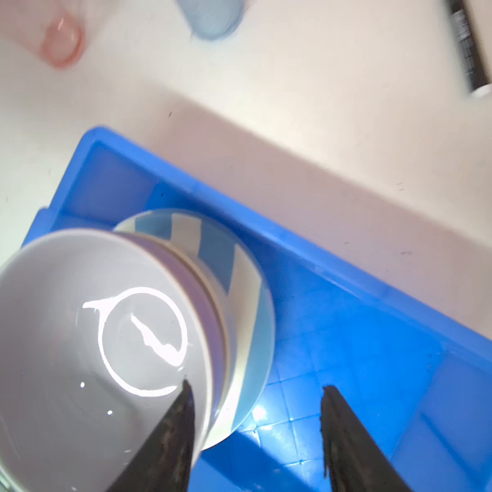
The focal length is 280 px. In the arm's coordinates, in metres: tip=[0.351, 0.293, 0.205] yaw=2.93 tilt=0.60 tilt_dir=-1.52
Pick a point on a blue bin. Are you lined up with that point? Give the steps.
Blue bin: pixel (451, 402)
Where the gripper would land if lowered vertically: (288, 319)
Error right in the image ≈ 0.128 m
Error up in the image ≈ -0.053 m
Image right, in the arm's axes = (cos(yaw), sin(yaw)) = (cos(2.93), sin(2.93)) = (-0.978, 0.210)
Image up, in the arm's axes = (-sin(yaw), cos(yaw)) = (-0.210, -0.978)
Move = error right × image right + error up × image up = 0.128 × (-0.978, 0.210) + (-0.053) × (-0.210, -0.978) = (-0.114, 0.079) m
New position = tip + move = (0.351, 0.293) + (-0.114, 0.079) = (0.237, 0.372) m
Distance to move = √((-0.114)² + 0.079²) = 0.139 m
Lined up (within 0.02 m)? 0.139 ≥ 0.02, so no
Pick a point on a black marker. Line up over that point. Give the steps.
Black marker: pixel (481, 86)
Where the gripper would land if lowered vertically: (288, 319)
Error right in the image ≈ 0.182 m
Error up in the image ≈ 0.201 m
Image right, in the arm's axes = (cos(yaw), sin(yaw)) = (cos(2.93), sin(2.93)) = (-0.978, 0.210)
Image up, in the arm's axes = (-sin(yaw), cos(yaw)) = (-0.210, -0.978)
Move = error right × image right + error up × image up = 0.182 × (-0.978, 0.210) + 0.201 × (-0.210, -0.978) = (-0.220, -0.158) m
New position = tip + move = (0.351, 0.293) + (-0.220, -0.158) = (0.131, 0.135) m
Distance to move = √((-0.220)² + (-0.158)²) = 0.271 m
Lined up before the move (within 0.02 m)? 0.271 ≥ 0.02, so no
